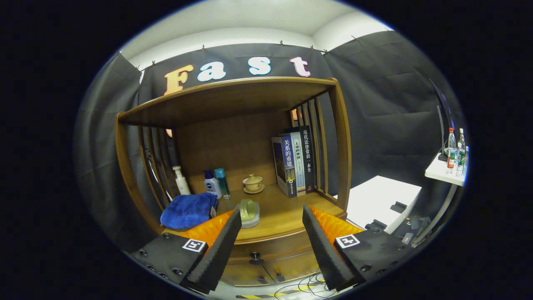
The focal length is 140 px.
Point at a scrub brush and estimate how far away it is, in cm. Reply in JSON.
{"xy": [249, 211], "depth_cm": 35.5}
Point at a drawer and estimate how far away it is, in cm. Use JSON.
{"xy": [266, 248], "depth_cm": 26.7}
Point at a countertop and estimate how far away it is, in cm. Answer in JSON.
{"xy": [287, 212], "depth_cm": 37.7}
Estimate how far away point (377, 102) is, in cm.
79.7
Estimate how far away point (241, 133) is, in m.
0.588
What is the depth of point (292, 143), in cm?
43.6
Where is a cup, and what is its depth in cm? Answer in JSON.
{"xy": [253, 183], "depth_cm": 52.4}
